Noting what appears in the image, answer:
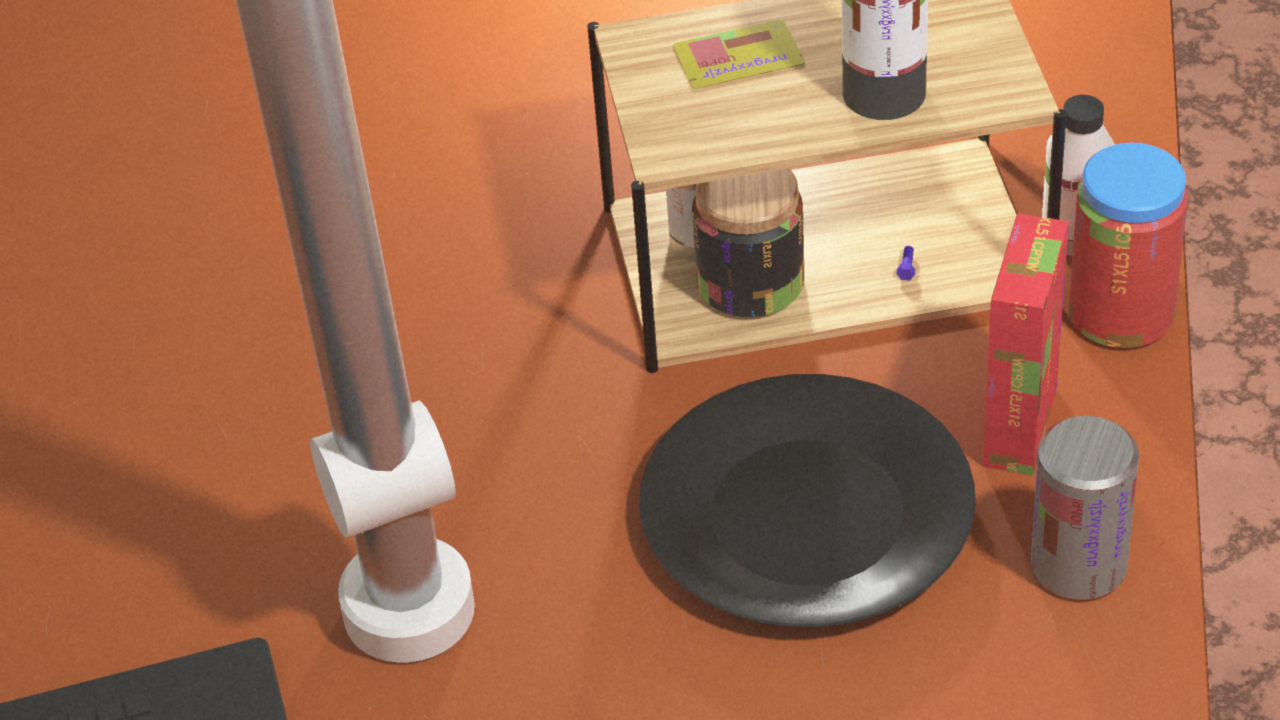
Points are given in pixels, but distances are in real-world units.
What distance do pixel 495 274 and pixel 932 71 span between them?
15.10 inches

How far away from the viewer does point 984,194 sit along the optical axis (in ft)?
7.141

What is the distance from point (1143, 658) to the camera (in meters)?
1.864

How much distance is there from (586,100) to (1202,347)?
3.523 feet

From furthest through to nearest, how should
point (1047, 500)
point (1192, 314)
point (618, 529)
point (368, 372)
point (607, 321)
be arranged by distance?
1. point (1192, 314)
2. point (607, 321)
3. point (618, 529)
4. point (1047, 500)
5. point (368, 372)

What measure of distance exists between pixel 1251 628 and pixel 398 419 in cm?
133.9

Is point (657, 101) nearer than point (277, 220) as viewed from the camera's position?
Yes

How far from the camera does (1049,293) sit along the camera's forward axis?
1.876m

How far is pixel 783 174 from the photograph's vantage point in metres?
2.056

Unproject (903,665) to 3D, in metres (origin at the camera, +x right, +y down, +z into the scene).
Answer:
(0.178, 0.206, 1.871)

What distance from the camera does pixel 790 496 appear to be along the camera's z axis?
6.484 ft

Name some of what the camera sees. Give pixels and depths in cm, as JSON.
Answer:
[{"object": "plate", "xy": [807, 500], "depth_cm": 197.3}, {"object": "bolt", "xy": [906, 264], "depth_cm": 210.9}]

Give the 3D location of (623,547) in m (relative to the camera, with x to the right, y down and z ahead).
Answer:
(-0.012, 0.132, 1.958)

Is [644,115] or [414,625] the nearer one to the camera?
[414,625]

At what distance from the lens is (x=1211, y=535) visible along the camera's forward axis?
2.918 m

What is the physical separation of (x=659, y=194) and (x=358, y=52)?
0.326m

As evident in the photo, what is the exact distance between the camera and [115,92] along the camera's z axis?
2.338m

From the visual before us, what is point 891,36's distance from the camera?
1921 millimetres
